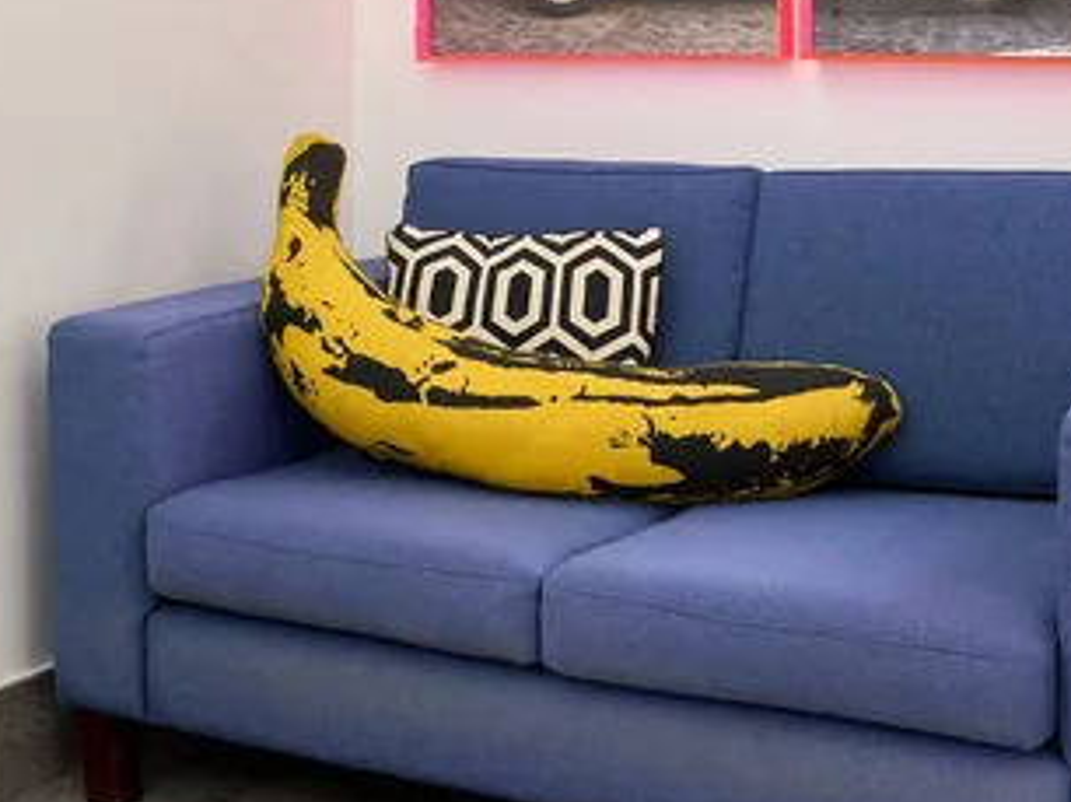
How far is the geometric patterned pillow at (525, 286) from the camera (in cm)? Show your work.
Edges: (384, 283), (662, 286)
Real span ≈ 39.3 cm
Span in pixels = √((662 - 384)² + (286 - 283)²) = 278 px
Focal length ≈ 2240 px
Distance = focal length · real span / span in pixels = 2240 · 39.3 / 278 = 316.7 cm
